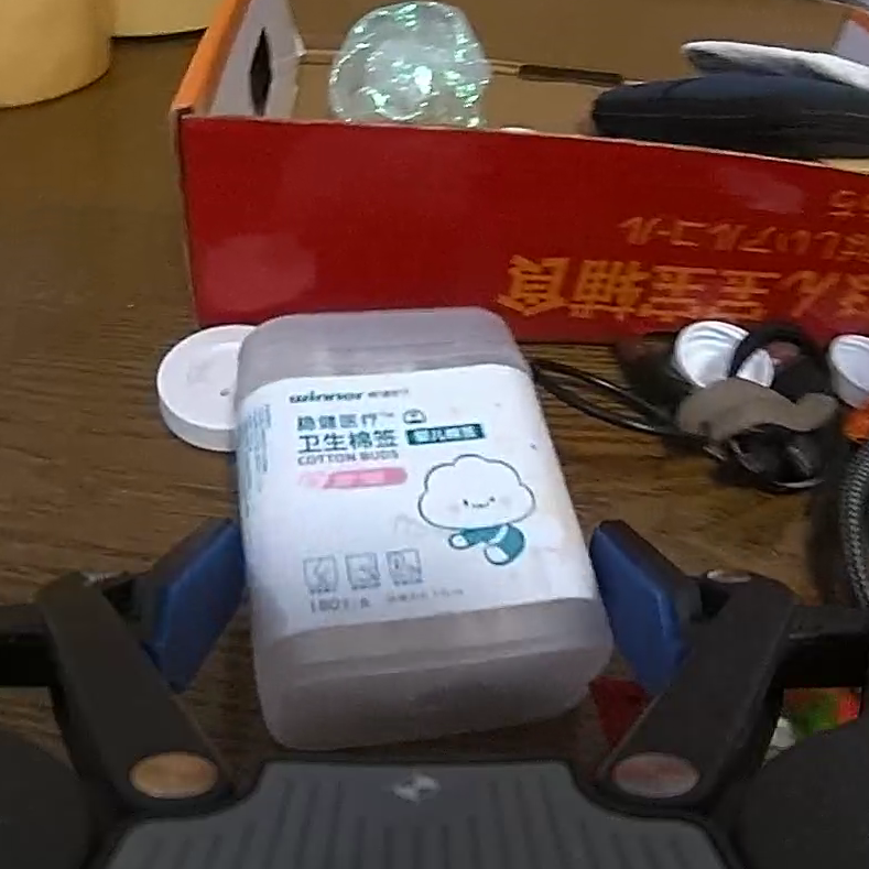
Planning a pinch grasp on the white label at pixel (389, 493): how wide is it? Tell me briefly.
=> Best guess: 5.7 centimetres.
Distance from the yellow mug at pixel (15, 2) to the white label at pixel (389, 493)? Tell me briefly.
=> About 31.4 centimetres apart.
